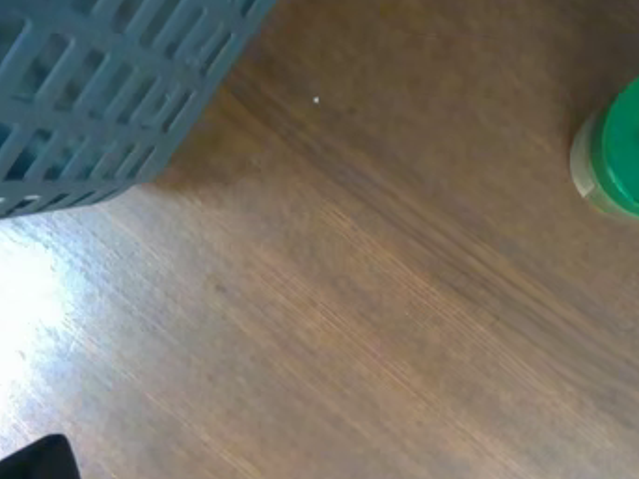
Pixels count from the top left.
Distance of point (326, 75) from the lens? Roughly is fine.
Looks like 36 cm.
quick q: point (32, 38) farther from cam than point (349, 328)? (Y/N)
N
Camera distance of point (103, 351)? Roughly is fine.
That's 40 cm.
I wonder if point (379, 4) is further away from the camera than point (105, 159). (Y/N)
Y
